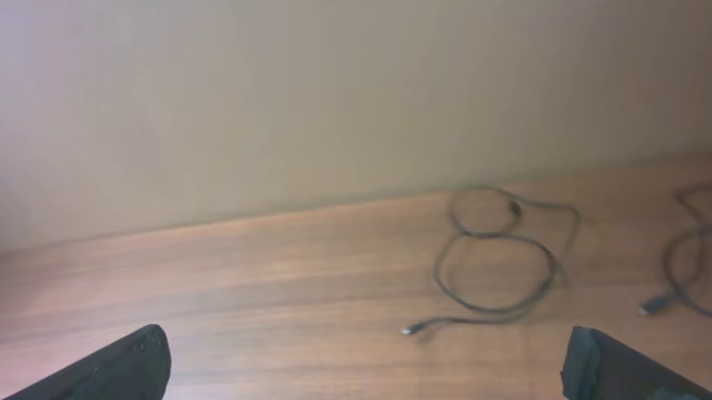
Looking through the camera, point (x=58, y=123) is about 73.7 centimeters away.
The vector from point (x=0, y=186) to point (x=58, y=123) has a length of 22.8 centimeters.
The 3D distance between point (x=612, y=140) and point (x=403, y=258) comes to 37.4 centimeters.
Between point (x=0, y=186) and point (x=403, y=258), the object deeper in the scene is point (x=0, y=186).
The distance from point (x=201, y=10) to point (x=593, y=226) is 62.2 centimeters.
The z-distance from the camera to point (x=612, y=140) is 62.4 centimeters.
